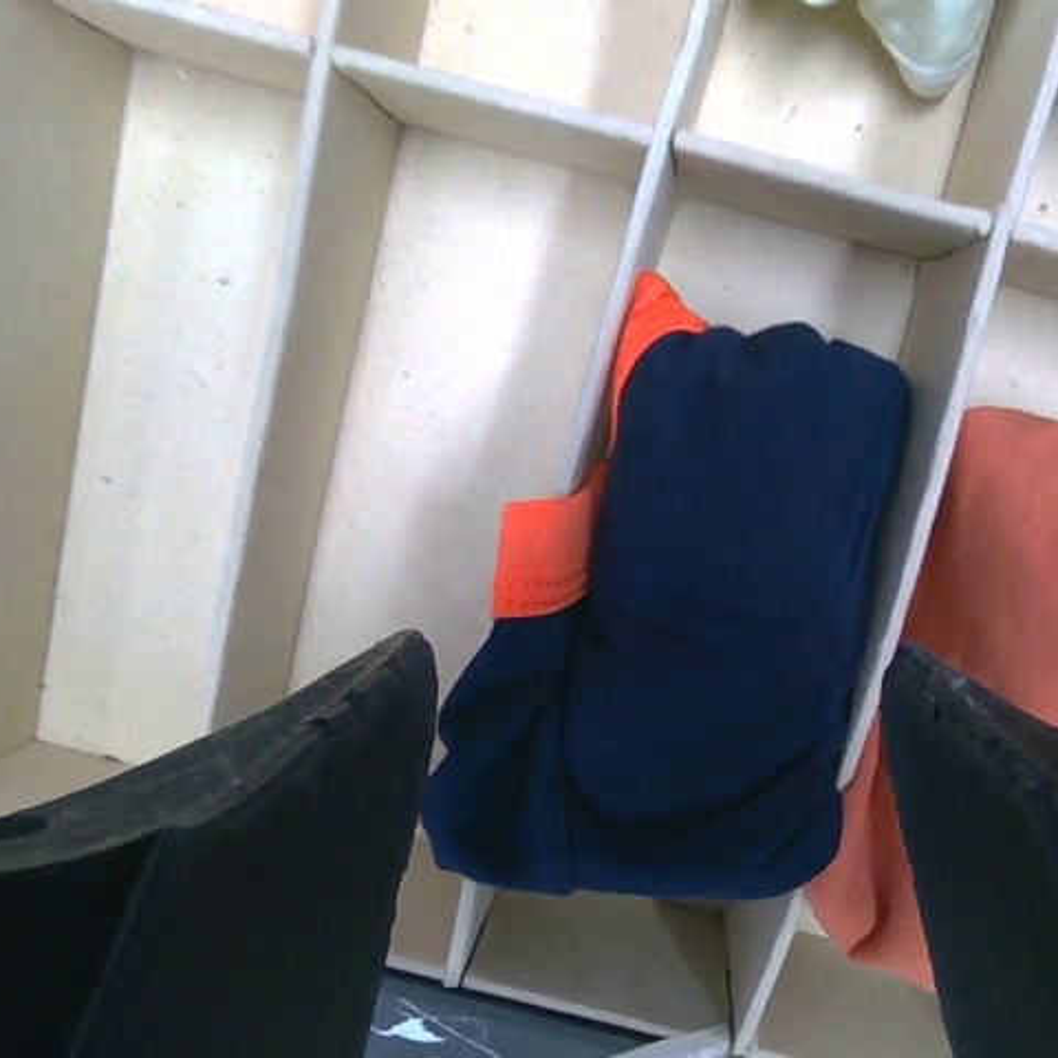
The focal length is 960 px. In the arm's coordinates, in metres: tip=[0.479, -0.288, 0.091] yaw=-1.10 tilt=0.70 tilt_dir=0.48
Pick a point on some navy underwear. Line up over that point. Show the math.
Navy underwear: at (724, 596)
Where the gripper would land: (657, 623)
Offset right in the image ≈ 0.011 m
Offset up in the image ≈ 0.004 m
Image right, in the arm's axes = (cos(yaw), sin(yaw)) = (cos(-1.10), sin(-1.10)) = (0.454, -0.891)
Image up, in the arm's axes = (-sin(yaw), cos(yaw)) = (0.891, 0.454)
Move = offset right * image right + offset up * image up = 0.011 * (0.454, -0.891) + 0.004 * (0.891, 0.454) = (0.009, -0.008) m
New position = tip + move = (0.479, -0.288) + (0.009, -0.008) = (0.488, -0.296) m
Distance to move = sqrt(0.009^2 + (-0.008)^2) = 0.012 m
Lined up to begin with (within 0.02 m)? 0.012 < 0.02, so yes
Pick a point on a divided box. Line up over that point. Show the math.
Divided box: at (173, 441)
Where the gripper would land: (657, 623)
Offset right in the image ≈ -0.110 m
Offset up in the image ≈ 0.027 m
Image right, in the arm's axes = (cos(yaw), sin(yaw)) = (cos(-1.10), sin(-1.10)) = (0.454, -0.891)
Image up, in the arm's axes = (-sin(yaw), cos(yaw)) = (0.891, 0.454)
Move = offset right * image right + offset up * image up = -0.110 * (0.454, -0.891) + 0.027 * (0.891, 0.454) = (-0.026, 0.110) m
New position = tip + move = (0.479, -0.288) + (-0.026, 0.110) = (0.453, -0.178) m
Distance to move = sqrt((-0.026)^2 + 0.110^2) = 0.113 m
Lined up to begin with (within 0.02 m)? 0.113 >= 0.02, so no
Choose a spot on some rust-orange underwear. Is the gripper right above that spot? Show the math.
Rust-orange underwear: at (1043, 574)
Where the gripper would land: (657, 623)
Offset right in the image ≈ 0.067 m
Offset up in the image ≈ 0.008 m
Image right, in the arm's axes = (cos(yaw), sin(yaw)) = (cos(-1.10), sin(-1.10)) = (0.454, -0.891)
Image up, in the arm's axes = (-sin(yaw), cos(yaw)) = (0.891, 0.454)
Move = offset right * image right + offset up * image up = 0.067 * (0.454, -0.891) + 0.008 * (0.891, 0.454) = (0.038, -0.056) m
New position = tip + move = (0.479, -0.288) + (0.038, -0.056) = (0.517, -0.344) m
Distance to move = sqrt(0.038^2 + (-0.056)^2) = 0.068 m
Lined up (within 0.02 m)? 0.068 >= 0.02, so no
